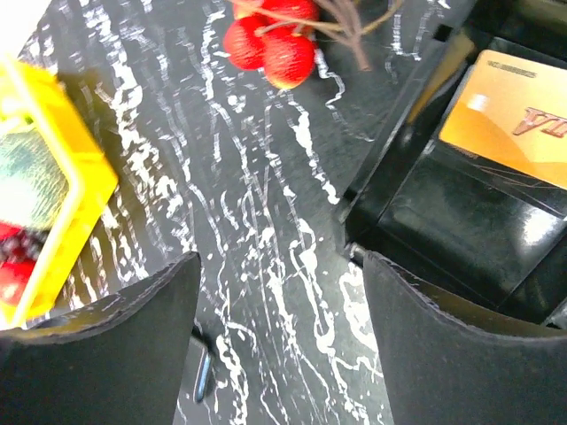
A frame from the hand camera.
the point at (273, 384) vs the point at (437, 14), which is further away
Return JSON. Answer: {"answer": "point at (273, 384)"}
quick check: the point at (73, 295) or the point at (345, 374) closer to cam? Return JSON. Answer: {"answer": "point at (345, 374)"}
In this picture, how far from the camera is the point at (486, 268) (cm)? Return JSON. Answer: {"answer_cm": 23.1}
Tell me the distance from the viewpoint to the point at (428, 85). Give it in cm. Return JSON. Answer: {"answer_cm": 17.2}
What is the depth value of the point at (205, 93) (cm)? Return JSON. Answer: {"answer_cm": 34.4}
